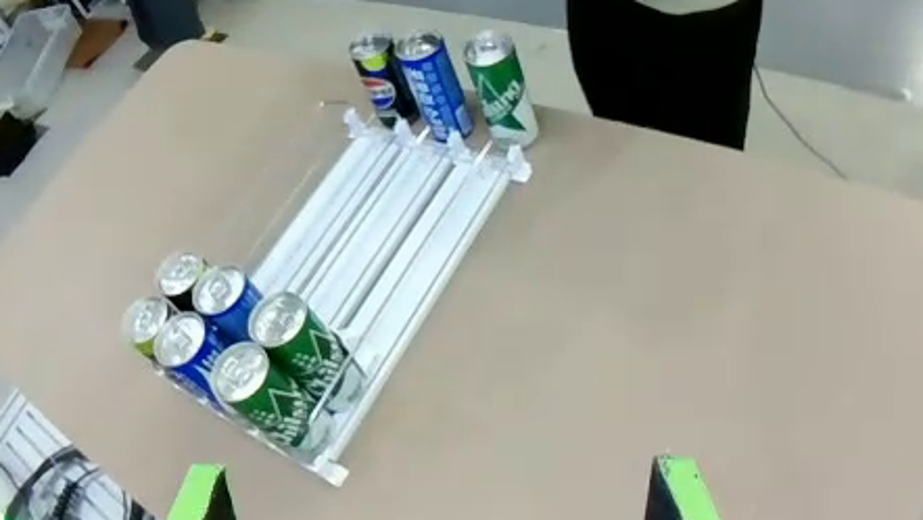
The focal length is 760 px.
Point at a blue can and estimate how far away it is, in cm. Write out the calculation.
Location: (224, 295)
Edges: (212, 323), (248, 281)
Apparent size = sqrt((248 - 212)^2 + (323 - 281)^2) = 55 px
True size: about 4.6 cm
Distance = focal length * true size / apparent size = 760 * 4.6 / 55 = 63.6 cm
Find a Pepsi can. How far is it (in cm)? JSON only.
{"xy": [372, 49], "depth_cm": 80.7}
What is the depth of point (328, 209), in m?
0.836
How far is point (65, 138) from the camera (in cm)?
285.0
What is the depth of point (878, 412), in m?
0.546
